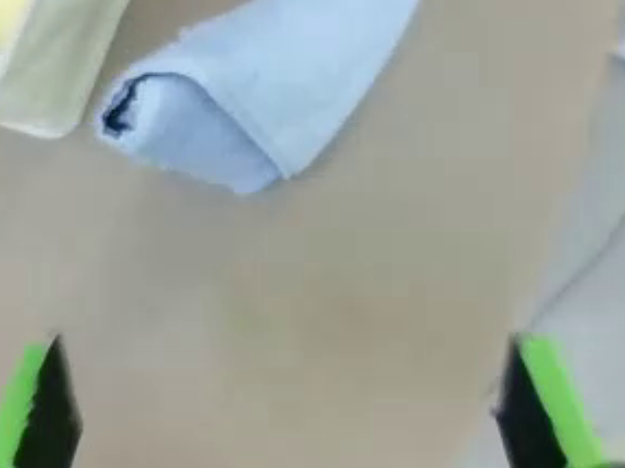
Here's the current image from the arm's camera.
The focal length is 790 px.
The blue cone at (265,62) and the spot at pixel (578,40) differ in depth, and the closer of them is the blue cone at (265,62).
Seen from the camera, the spot at pixel (300,38) lies at a depth of 392 mm.
Of the spot at pixel (357,274) and the spot at pixel (604,276), the camera is farther from the spot at pixel (604,276).
From the viewpoint of this photo, the spot at pixel (269,202) is 512 mm away.
From where the picture was taken, the spot at pixel (97,438) is about 517 mm away.
The spot at pixel (274,451) appears at a camera distance of 523 mm.
Going straight from the spot at pixel (357,274) to the blue cone at (265,62) covers 189 mm.
The Euclidean distance from the spot at pixel (578,40) to the spot at pixel (269,202) measures 239 mm.
